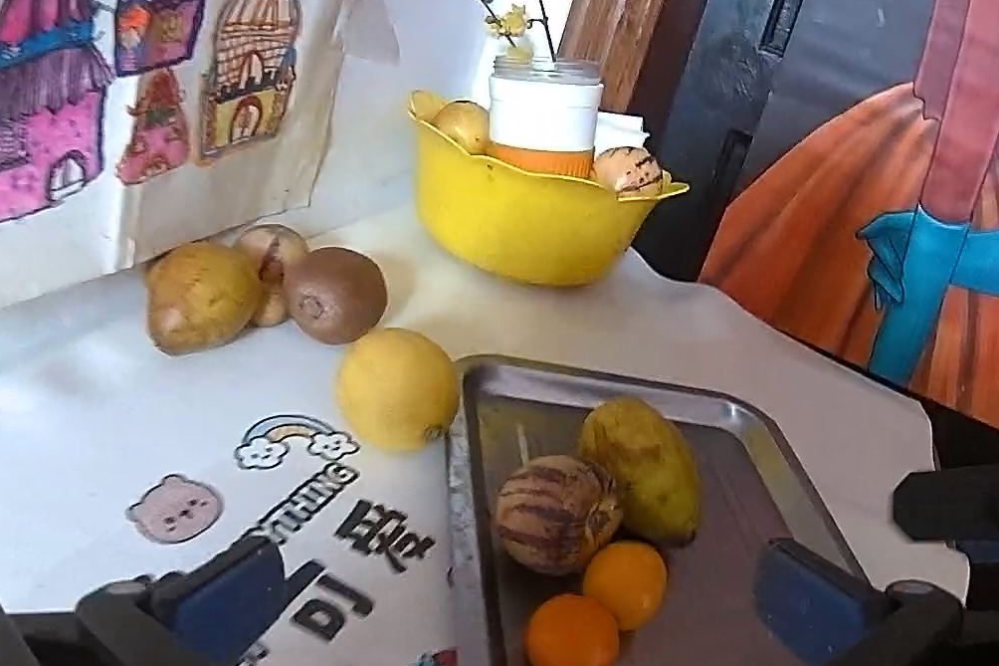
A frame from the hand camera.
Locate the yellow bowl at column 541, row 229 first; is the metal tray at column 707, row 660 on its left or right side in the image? right
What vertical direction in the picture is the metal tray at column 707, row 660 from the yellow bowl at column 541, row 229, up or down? down
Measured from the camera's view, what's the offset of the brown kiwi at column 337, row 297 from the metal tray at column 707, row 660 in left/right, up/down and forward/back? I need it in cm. 17.2 left, then 15.5 up, then 10.4 forward
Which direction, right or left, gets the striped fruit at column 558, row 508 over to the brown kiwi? left
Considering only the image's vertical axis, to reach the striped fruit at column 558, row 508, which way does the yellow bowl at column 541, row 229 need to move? down
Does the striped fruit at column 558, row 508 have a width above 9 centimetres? no
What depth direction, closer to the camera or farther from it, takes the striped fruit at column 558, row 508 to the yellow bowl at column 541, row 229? farther
